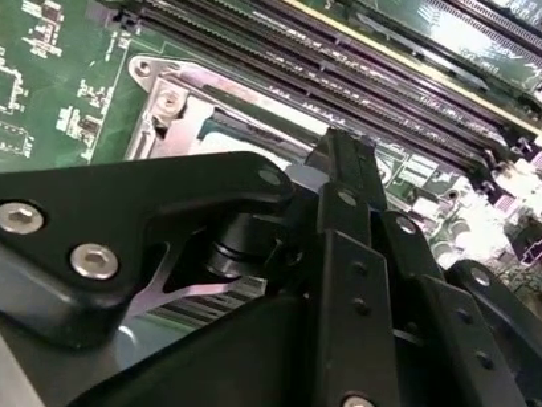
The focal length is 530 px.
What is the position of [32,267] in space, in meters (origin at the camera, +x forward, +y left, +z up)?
(0.068, 0.030, -0.008)

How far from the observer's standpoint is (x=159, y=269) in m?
0.098

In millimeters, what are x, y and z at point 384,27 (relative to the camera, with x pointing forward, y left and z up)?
(154, -34, 53)

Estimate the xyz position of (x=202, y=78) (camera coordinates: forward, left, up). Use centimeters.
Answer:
(17.9, 2.3, 4.2)

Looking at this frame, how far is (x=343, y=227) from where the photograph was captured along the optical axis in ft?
0.344

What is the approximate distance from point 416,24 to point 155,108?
0.301 ft

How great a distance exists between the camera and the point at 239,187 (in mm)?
104

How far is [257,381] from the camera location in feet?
0.232

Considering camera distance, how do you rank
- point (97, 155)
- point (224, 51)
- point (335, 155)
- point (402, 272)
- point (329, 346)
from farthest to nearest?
point (97, 155) > point (224, 51) > point (335, 155) > point (402, 272) > point (329, 346)

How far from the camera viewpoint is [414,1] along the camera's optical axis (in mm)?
163

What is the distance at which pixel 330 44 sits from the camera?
16.8 cm

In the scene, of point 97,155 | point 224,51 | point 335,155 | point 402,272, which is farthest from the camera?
point 97,155

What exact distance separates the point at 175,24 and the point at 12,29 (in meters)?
0.055

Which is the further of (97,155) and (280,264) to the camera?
(97,155)

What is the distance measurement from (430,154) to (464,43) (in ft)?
0.134

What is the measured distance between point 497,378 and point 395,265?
33 mm

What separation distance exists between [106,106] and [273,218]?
4.18 inches

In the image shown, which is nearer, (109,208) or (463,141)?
(109,208)

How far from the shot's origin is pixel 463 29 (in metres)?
0.167

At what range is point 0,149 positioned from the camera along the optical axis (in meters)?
0.201

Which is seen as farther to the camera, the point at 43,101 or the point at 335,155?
the point at 43,101

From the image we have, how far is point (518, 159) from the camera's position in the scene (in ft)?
0.600

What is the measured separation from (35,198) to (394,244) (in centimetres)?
7.0
